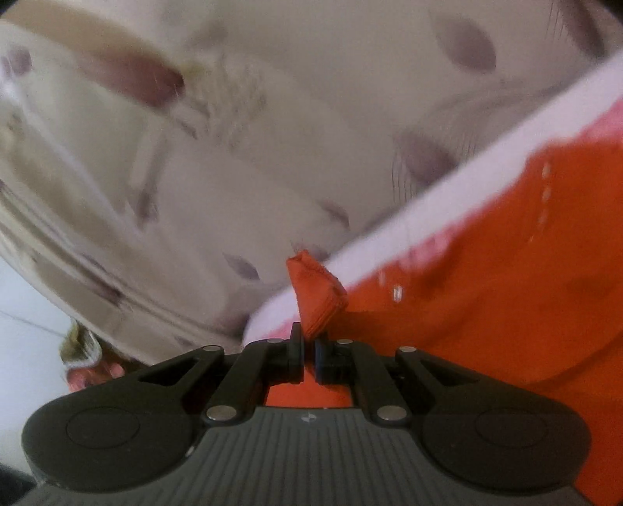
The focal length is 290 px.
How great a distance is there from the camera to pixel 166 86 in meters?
0.232

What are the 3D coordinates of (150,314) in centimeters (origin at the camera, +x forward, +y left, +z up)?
(62.6, 37.7, -12.9)

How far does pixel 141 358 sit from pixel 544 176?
111.1cm

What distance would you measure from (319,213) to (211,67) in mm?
235

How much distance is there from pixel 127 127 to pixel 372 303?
1.371ft

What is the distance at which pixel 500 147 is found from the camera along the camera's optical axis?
0.234 metres

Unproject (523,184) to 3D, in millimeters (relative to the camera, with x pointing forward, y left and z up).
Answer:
(180, -179, 63)

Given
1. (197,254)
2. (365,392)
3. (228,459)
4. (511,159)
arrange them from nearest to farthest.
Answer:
(228,459)
(365,392)
(511,159)
(197,254)

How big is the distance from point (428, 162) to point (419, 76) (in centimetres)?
10.5

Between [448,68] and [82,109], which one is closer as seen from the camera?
[448,68]

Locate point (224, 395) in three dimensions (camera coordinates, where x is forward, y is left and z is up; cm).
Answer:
(6.2, 1.9, -3.2)

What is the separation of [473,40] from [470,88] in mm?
56

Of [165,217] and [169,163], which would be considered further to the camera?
[165,217]

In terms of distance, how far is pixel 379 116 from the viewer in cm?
27.8

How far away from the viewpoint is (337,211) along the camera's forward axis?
1.245ft

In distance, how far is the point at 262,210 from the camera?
1.382 feet

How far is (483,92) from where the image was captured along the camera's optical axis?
0.735 ft

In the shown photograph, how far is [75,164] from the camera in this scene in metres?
0.405

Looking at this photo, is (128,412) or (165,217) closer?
(128,412)

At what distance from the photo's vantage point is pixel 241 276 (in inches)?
22.21

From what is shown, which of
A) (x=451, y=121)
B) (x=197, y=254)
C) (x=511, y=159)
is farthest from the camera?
(x=197, y=254)

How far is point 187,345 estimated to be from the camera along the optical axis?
0.933 m

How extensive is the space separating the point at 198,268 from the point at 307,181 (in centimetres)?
31.9
